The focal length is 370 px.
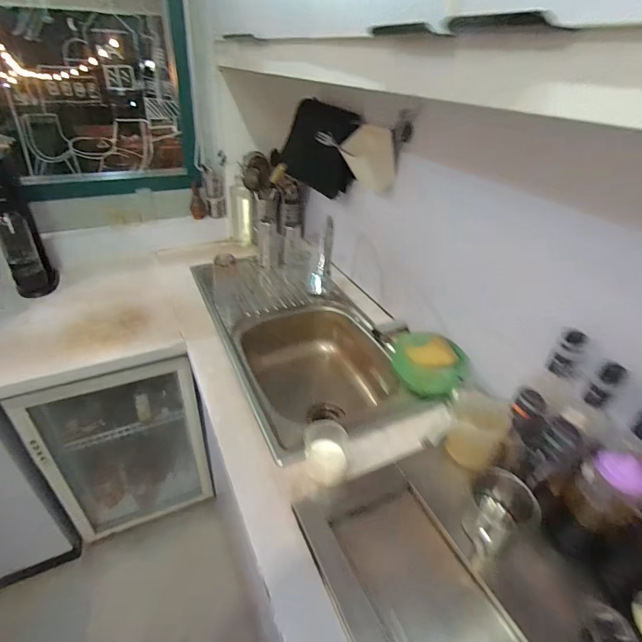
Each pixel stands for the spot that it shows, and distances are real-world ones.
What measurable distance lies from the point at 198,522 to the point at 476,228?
150.8cm

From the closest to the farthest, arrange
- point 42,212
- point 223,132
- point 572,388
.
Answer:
point 572,388
point 42,212
point 223,132

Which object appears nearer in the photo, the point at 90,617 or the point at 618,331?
the point at 618,331

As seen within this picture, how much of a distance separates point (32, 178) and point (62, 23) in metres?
0.46

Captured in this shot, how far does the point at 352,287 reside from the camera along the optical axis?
124.4cm

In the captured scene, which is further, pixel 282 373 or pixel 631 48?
pixel 282 373

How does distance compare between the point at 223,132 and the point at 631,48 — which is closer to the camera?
the point at 631,48

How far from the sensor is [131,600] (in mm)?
1441

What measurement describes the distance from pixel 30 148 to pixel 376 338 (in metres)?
1.25

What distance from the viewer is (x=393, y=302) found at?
1.10m

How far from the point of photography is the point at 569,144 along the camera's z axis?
647 mm

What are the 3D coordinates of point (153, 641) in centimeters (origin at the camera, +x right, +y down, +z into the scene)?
(-66.3, 126.0, 144.5)

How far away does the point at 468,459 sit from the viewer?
2.378 ft

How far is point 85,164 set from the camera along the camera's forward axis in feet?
3.96

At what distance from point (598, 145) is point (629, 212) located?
119 millimetres

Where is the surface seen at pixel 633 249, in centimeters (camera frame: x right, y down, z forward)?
(49.6, -11.4, 61.8)

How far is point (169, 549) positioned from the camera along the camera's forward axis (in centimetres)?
148.6

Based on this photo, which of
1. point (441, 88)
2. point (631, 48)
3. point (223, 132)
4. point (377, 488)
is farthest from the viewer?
point (223, 132)

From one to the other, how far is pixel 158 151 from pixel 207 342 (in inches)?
32.71

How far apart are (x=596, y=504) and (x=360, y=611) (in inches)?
14.60

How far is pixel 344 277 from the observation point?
1.26 meters

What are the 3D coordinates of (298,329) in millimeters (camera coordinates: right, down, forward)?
(-75, 25, 1169)

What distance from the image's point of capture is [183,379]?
112.6 cm
